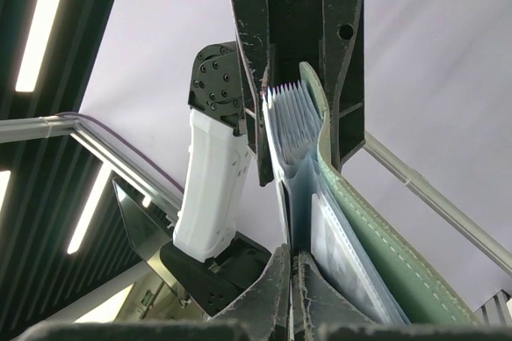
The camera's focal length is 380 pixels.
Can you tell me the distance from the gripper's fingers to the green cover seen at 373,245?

Looks like 5.0 cm.

